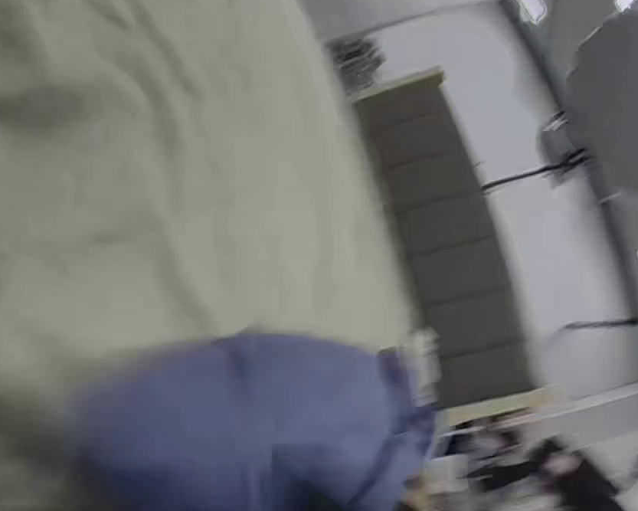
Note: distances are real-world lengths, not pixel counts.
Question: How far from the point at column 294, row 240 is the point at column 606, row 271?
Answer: 730.8 centimeters

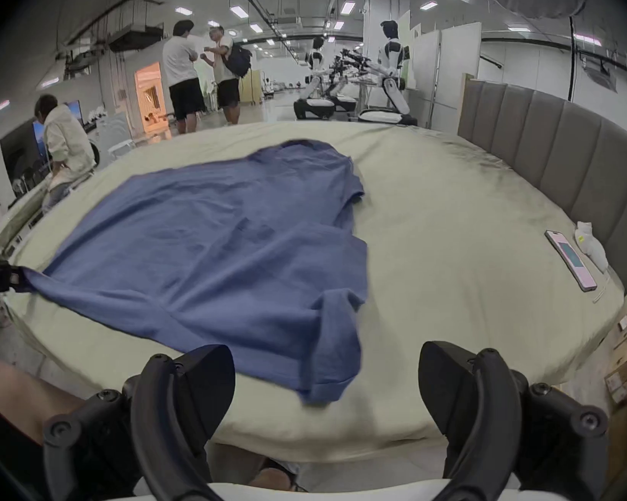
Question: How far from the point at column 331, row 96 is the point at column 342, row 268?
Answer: 515.9 centimeters

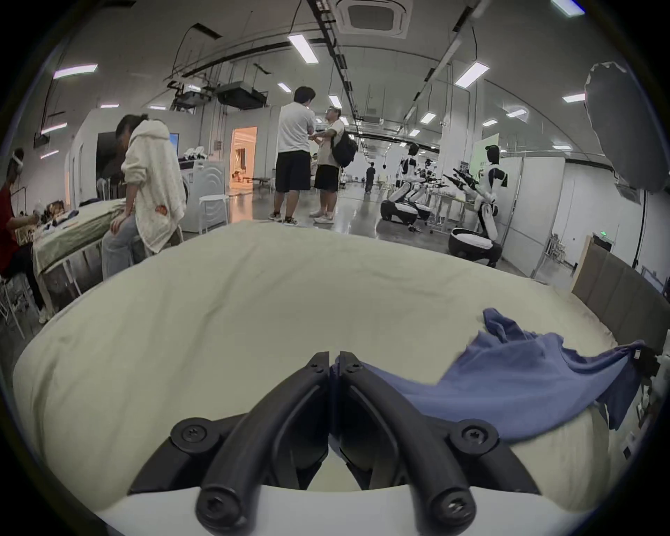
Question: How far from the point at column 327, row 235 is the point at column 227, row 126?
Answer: 801.7 centimeters

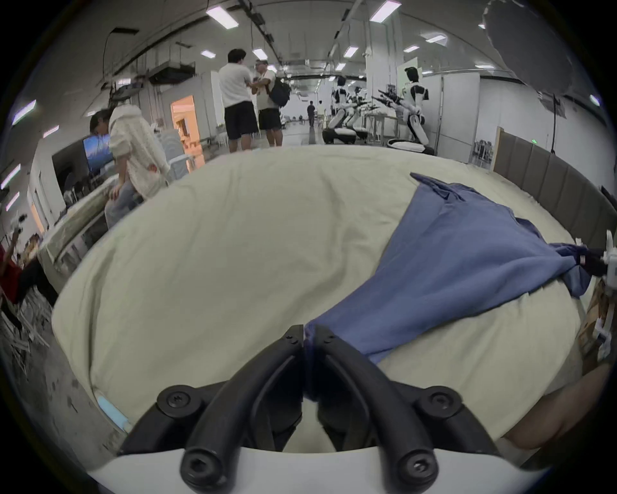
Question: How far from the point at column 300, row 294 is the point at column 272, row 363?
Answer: 8.5 centimeters

